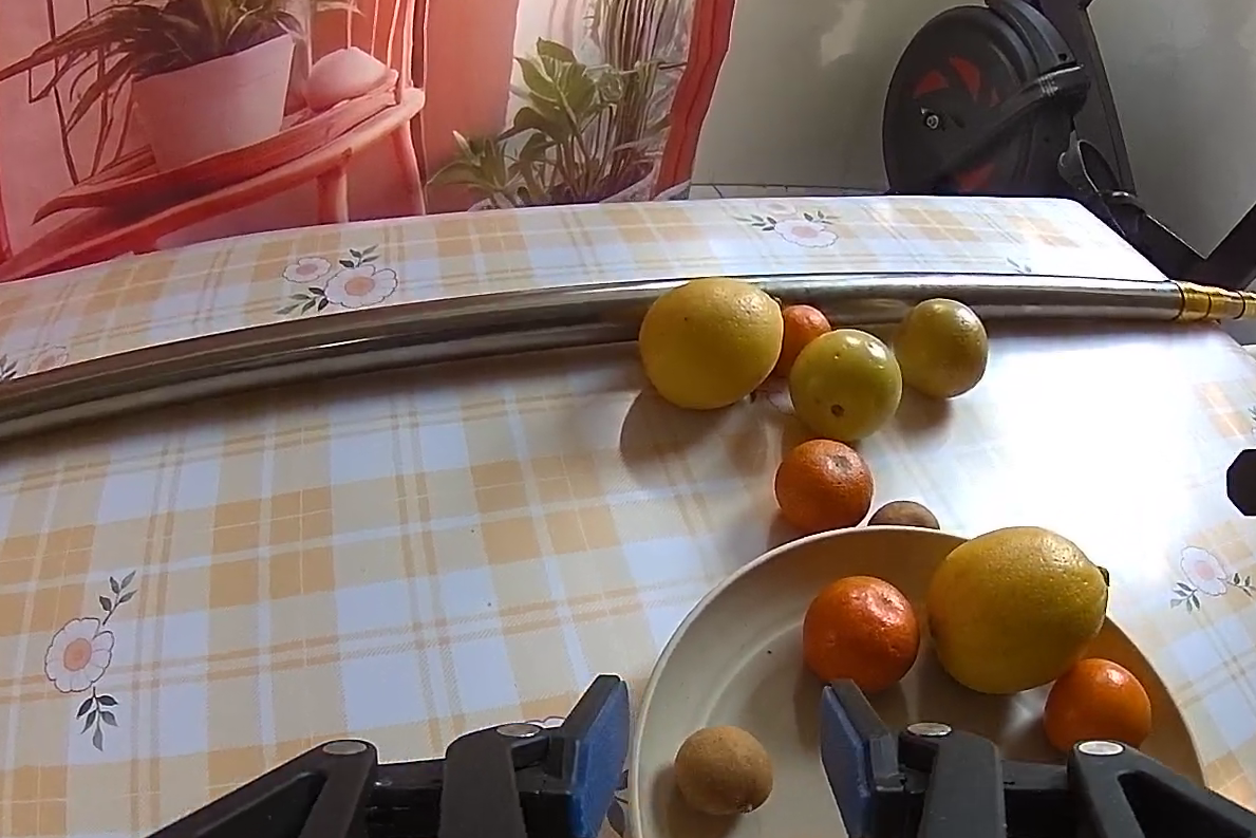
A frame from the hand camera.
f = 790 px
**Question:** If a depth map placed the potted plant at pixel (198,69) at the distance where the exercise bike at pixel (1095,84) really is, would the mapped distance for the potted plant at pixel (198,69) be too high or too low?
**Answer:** Too high

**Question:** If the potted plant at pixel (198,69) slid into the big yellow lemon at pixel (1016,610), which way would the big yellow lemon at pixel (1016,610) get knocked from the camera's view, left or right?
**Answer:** Right

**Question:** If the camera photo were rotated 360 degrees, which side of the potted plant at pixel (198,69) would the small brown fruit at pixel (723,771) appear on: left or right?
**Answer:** Right

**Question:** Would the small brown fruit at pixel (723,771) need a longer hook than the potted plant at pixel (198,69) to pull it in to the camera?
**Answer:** No

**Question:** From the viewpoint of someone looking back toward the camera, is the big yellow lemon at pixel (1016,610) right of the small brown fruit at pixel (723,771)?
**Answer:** No

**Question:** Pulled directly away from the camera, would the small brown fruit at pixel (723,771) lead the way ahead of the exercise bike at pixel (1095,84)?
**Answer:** No

